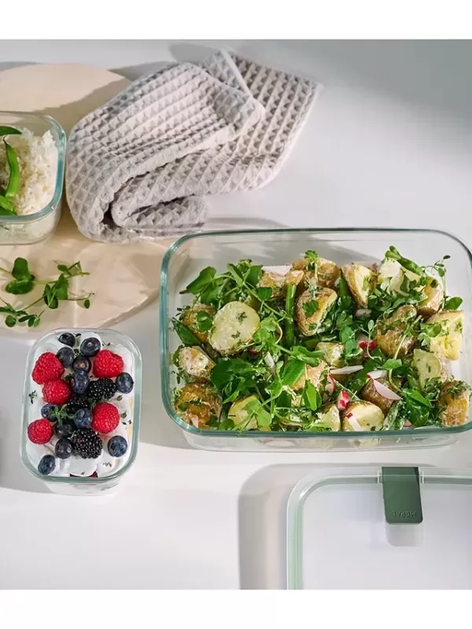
Operator: longest dimension the small glass container with berries located at (x=82, y=410)
Report lengths in cm.
Robot: 12.2
Operator: Can you measure the folded kitchen towel located at (x=181, y=145) to the small glass container with berries located at (x=82, y=410)? Report lengths in cm.
Robot: 25.3
Operator: Checking: how far is the green plastic clasp on lid located at (x=402, y=495) from the sliced potato located at (x=233, y=328)? Report lengths in cm.
Robot: 18.3
Operator: Please work out how wide the sliced potato located at (x=233, y=328) is. Report lengths in cm.
Robot: 4.2
Operator: For my lab report, what is the width of the green plastic clasp on lid located at (x=402, y=495)? Report lengths in cm.
Robot: 2.9
Operator: Any idea how wide the folded kitchen towel located at (x=181, y=145) is? Report lengths in cm.
Robot: 12.9
Operator: Would you mind estimating how wide the small glass container with berries located at (x=82, y=410) is? Report lengths in cm.
Robot: 8.4
